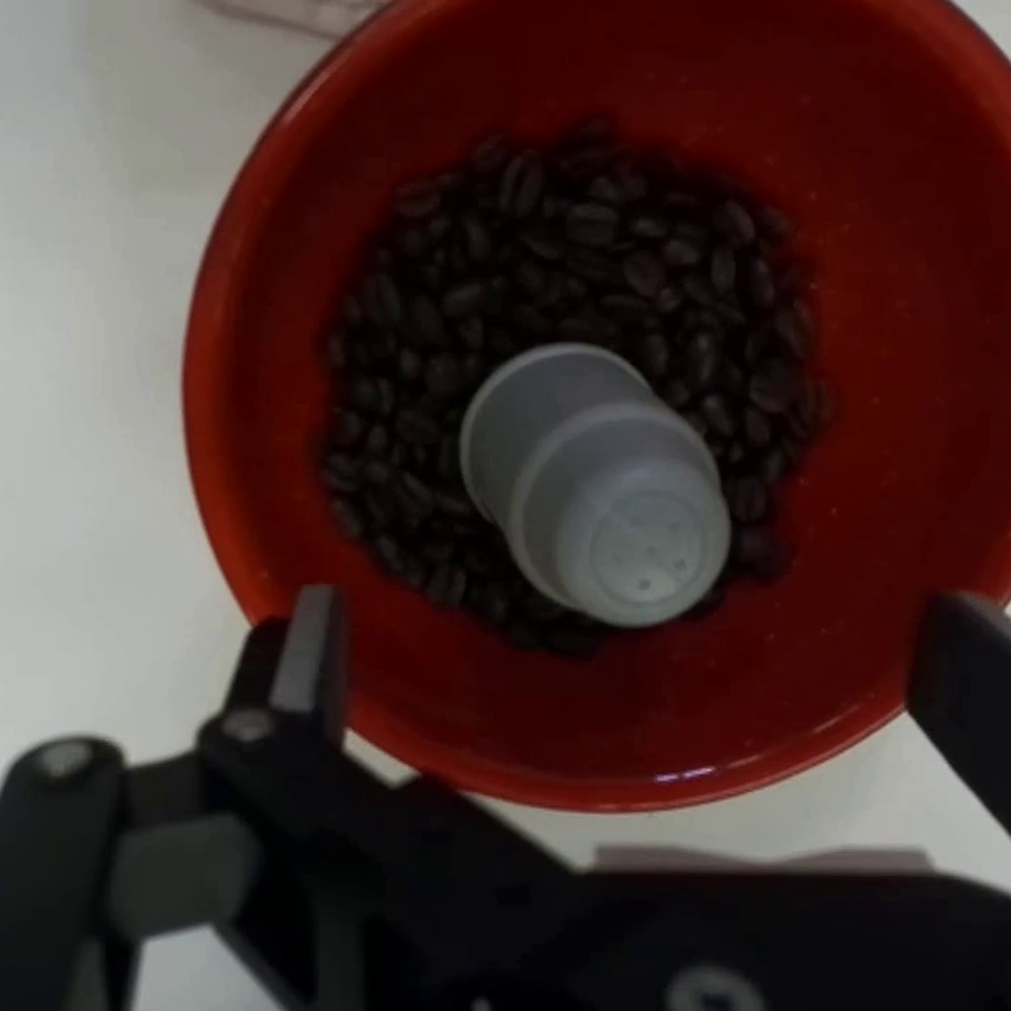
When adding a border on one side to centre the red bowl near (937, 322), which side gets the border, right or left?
right
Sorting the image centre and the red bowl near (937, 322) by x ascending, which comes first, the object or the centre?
the centre
